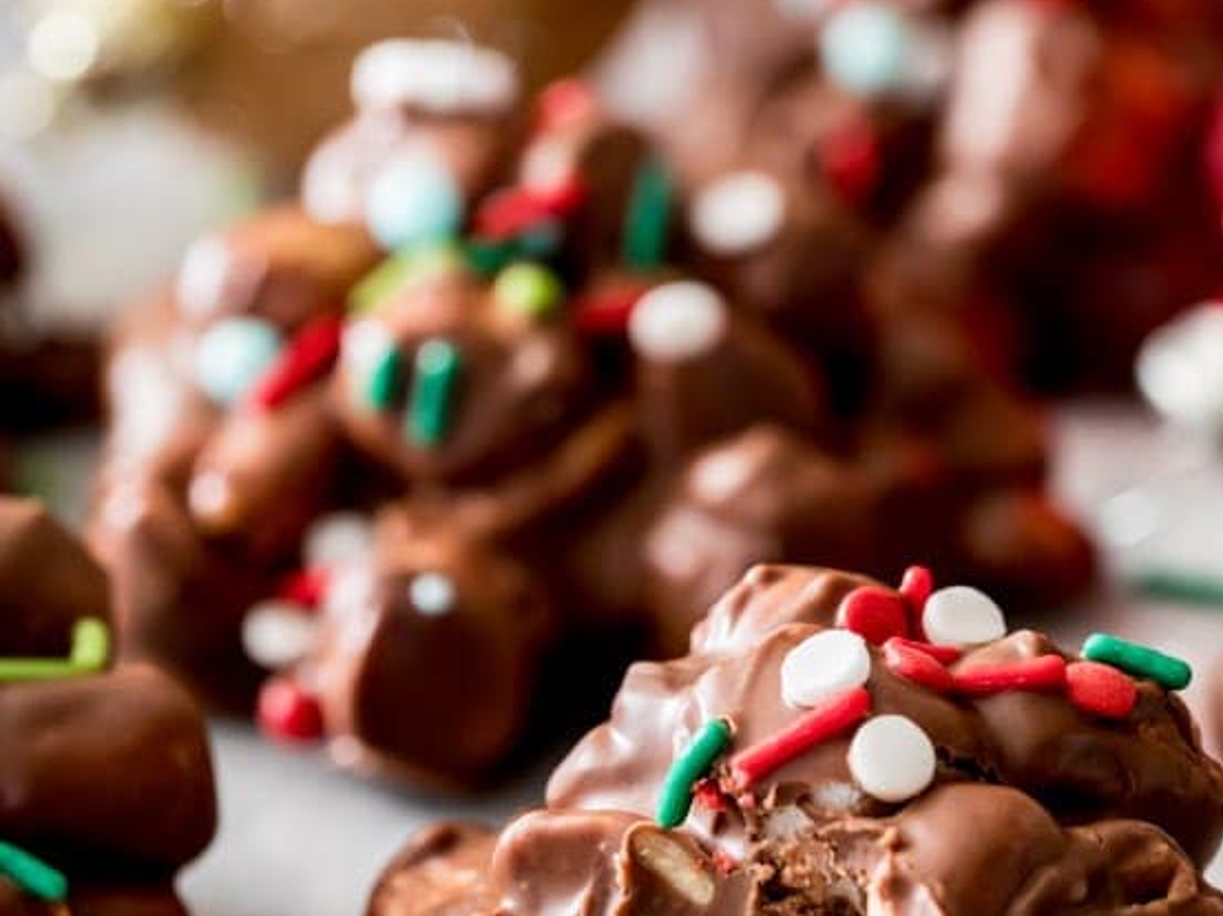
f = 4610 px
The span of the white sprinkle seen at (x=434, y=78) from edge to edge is 0.4 centimetres.
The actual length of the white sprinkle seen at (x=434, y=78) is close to 1.0 centimetres.
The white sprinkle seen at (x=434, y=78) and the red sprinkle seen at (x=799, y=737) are 7.2 centimetres apart.
